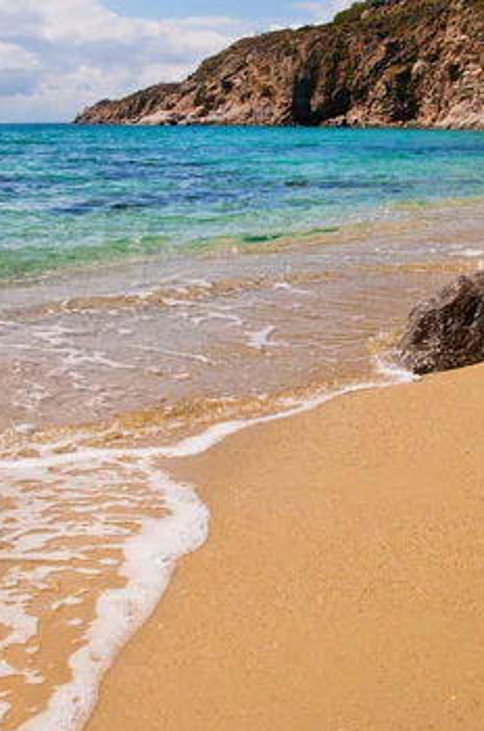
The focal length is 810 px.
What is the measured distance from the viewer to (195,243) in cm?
1455

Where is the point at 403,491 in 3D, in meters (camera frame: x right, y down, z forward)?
(0.85, 0.66, 4.21)

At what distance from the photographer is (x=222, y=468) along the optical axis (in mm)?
4838

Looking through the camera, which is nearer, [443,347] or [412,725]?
[412,725]

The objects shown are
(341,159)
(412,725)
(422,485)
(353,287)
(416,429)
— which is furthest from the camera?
(341,159)

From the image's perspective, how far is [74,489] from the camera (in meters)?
4.59

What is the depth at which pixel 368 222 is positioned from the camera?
55.2 ft

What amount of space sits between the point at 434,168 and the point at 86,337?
1068 inches

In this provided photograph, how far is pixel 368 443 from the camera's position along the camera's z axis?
4958 mm

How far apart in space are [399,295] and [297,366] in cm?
309

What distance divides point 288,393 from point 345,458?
152 centimetres

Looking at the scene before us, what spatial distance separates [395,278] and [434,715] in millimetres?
8437

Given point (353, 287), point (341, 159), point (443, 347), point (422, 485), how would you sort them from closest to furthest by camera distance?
point (422, 485)
point (443, 347)
point (353, 287)
point (341, 159)

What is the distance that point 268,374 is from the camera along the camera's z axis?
264 inches

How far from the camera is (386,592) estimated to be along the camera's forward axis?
331 cm

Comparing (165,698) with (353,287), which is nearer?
(165,698)

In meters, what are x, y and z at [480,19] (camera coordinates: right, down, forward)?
(23.01, -33.26, 76.52)

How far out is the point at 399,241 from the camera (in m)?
14.0

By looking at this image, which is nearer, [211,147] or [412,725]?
[412,725]

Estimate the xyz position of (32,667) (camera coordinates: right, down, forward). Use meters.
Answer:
(-0.78, 1.13, 3.06)

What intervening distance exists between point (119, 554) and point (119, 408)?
2.22m

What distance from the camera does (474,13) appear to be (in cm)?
7802

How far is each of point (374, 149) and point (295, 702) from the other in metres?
46.6
